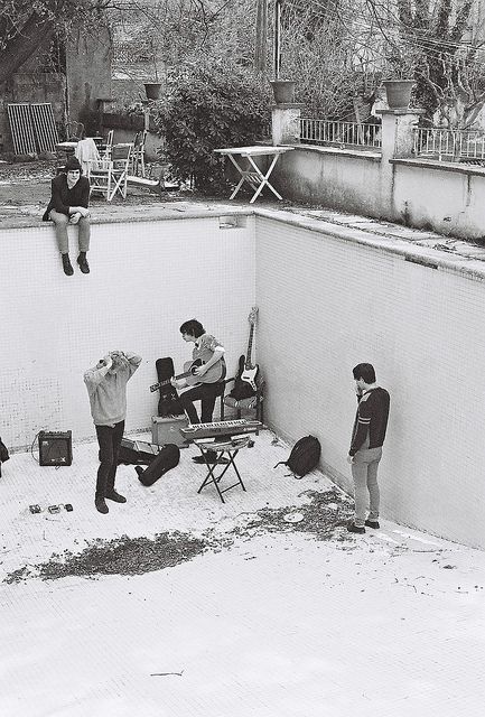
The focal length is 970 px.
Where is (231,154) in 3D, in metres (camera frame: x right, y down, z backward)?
(-0.15, -2.79, -13.30)

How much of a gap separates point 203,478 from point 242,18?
18.7 metres

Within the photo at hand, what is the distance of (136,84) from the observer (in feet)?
75.2

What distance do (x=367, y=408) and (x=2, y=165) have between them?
11682mm

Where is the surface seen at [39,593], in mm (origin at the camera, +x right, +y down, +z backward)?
(-1677, 1941, -8047)

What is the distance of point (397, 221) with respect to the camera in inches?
439

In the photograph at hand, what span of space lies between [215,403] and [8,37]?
8.62 meters

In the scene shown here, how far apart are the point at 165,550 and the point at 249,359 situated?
3.93m

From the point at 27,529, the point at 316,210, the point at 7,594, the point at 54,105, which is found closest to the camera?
the point at 7,594

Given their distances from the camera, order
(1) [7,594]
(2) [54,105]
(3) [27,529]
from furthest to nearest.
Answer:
(2) [54,105] > (3) [27,529] > (1) [7,594]

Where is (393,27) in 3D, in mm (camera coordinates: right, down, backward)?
(3000, -6566, -19297)

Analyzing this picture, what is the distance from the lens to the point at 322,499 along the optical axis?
405 inches

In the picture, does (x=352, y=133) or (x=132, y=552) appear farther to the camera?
(x=352, y=133)

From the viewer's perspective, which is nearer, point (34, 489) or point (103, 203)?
point (34, 489)

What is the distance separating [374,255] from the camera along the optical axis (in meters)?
9.45

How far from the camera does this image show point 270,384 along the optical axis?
12289mm

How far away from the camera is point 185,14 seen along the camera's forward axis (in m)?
20.7

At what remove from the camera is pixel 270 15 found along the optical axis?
2327cm

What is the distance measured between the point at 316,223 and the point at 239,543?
12.5 ft

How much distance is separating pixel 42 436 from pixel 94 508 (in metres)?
1.53

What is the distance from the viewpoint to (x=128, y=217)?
11578 mm

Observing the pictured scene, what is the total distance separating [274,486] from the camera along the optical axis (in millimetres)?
10648

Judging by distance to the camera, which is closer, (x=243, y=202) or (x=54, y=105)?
(x=243, y=202)
